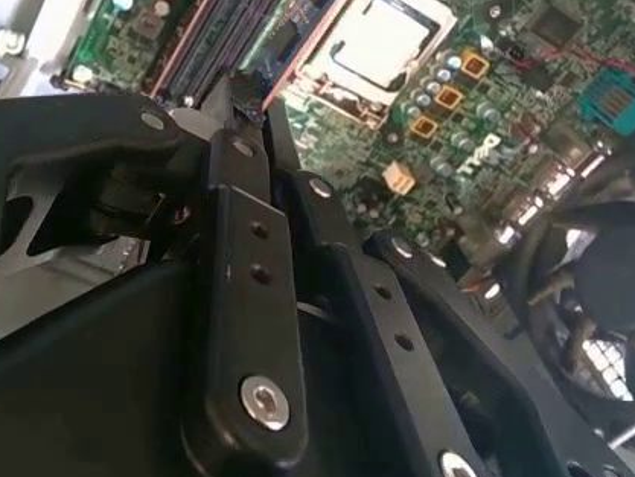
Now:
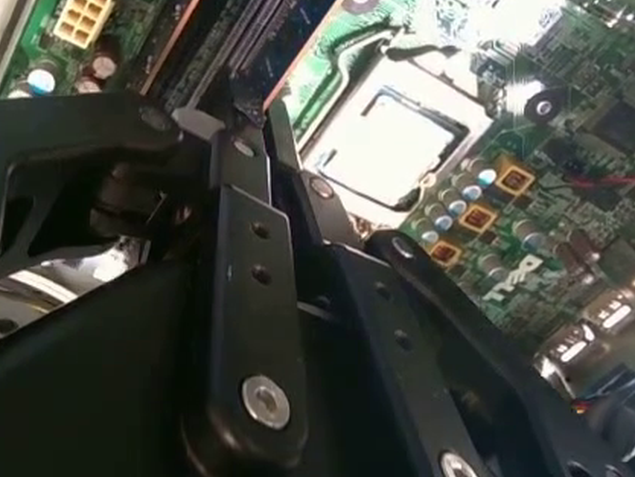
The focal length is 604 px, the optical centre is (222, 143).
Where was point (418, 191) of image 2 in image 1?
[404, 75]
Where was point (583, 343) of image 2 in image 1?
[535, 208]
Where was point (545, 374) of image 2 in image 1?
[507, 235]
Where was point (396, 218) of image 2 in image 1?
[388, 97]
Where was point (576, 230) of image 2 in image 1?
[525, 113]
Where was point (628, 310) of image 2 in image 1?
[567, 178]
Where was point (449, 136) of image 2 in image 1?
[426, 31]
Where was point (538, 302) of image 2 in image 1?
[499, 175]
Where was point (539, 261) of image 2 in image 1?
[499, 139]
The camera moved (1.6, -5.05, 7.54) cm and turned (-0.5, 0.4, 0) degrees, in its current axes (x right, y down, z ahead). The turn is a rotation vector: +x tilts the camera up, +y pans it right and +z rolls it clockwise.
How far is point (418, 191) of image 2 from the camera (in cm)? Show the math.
In image 1: (404, 75)
Lens distortion: small
With the camera's turn undone = (404, 75) rotated by (0.5, -0.4, 0) degrees = (400, 70)
Shift in y = 70 - 191 = -121 px
Pixels from centre = 70 - 143 = -73 px
Depth = (focal length · move down - pixels from centre · move ahead) / shift = (604 · (-5.05) - (-73) · 7.54) / (-121) = (-3050.2 - (-550.42)) / (-121) = -2499.78 / (-121) = 20.7 cm
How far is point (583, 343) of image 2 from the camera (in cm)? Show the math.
In image 1: (535, 208)
Lens distortion: small
With the camera's turn undone = (535, 208) rotated by (0.5, -0.4, 0) degrees = (529, 202)
Shift in y = 202 - 343 = -141 px
Pixels from centre = 202 - 143 = 59 px
Depth = (focal length · move down - pixels from centre · move ahead) / shift = (604 · (-5.05) - 59 · 7.54) / (-141) = (-3050.2 - 444.86) / (-141) = -3495.06 / (-141) = 24.8 cm
